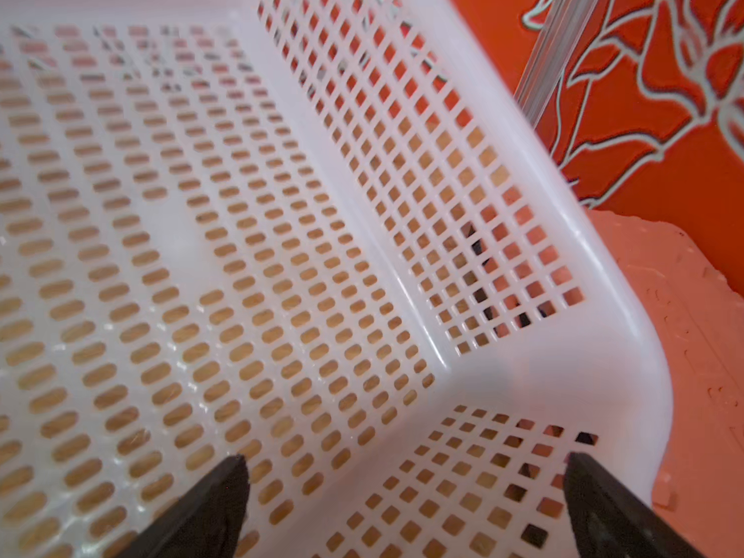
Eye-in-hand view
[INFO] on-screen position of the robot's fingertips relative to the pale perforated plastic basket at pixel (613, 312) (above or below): Below.
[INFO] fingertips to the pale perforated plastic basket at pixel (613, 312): 10.9 centimeters.
